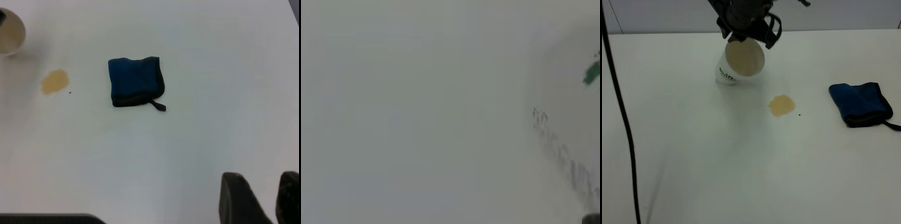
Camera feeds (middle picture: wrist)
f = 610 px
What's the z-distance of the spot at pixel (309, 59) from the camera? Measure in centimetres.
36.2 cm.
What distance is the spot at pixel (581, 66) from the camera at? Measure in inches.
11.4 in.
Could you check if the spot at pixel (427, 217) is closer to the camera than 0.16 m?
No.
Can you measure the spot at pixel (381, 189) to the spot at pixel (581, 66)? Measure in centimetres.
12.5 cm.
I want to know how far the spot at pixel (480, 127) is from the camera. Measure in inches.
12.2 in.
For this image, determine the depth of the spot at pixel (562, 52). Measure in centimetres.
29.4 cm.
